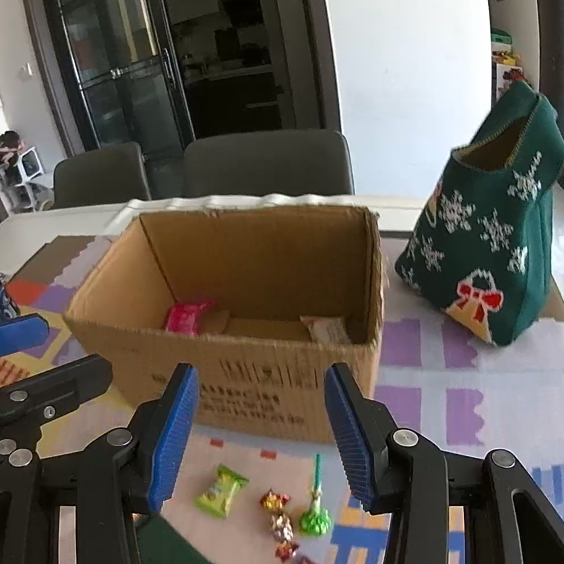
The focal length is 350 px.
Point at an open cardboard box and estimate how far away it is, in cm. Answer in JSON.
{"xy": [257, 375], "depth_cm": 20.7}
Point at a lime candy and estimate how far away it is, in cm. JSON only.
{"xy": [221, 490], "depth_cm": 24.1}
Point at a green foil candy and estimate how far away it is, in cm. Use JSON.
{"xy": [316, 510], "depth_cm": 20.8}
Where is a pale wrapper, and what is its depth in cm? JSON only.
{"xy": [327, 328], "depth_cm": 32.3}
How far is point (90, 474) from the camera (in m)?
0.060
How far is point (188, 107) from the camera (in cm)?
149.3
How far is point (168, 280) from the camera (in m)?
0.385
